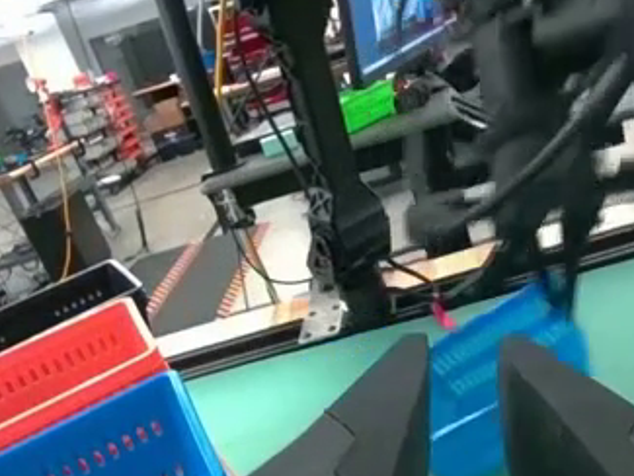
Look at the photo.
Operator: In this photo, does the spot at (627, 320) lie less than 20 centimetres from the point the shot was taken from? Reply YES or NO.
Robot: NO.
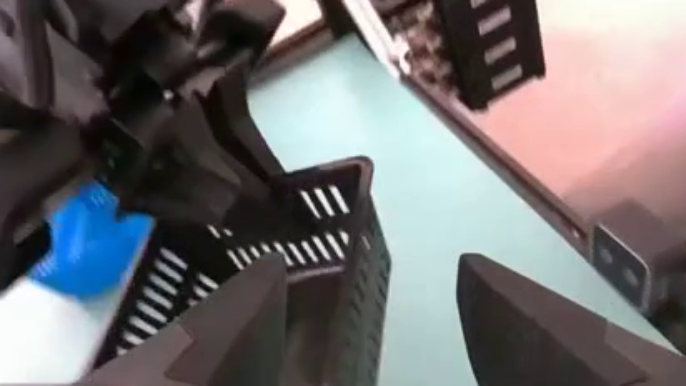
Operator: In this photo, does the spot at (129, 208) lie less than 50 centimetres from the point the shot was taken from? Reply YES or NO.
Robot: YES.
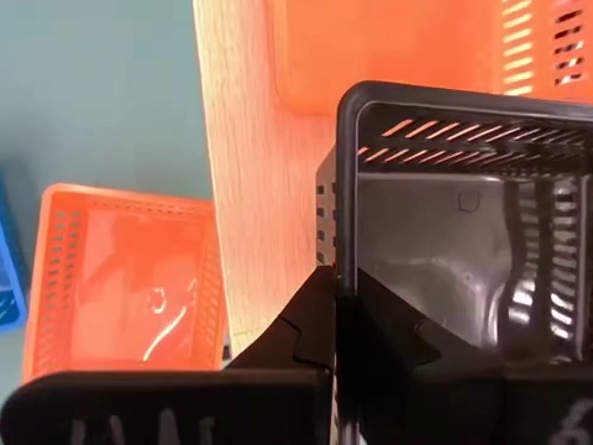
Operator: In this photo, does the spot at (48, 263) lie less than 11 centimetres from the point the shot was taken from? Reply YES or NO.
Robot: NO.
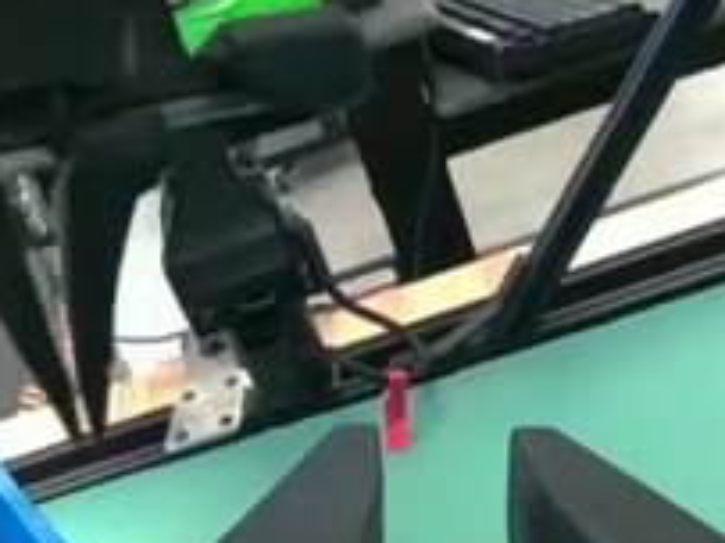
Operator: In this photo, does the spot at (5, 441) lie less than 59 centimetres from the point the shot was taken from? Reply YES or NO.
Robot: NO.
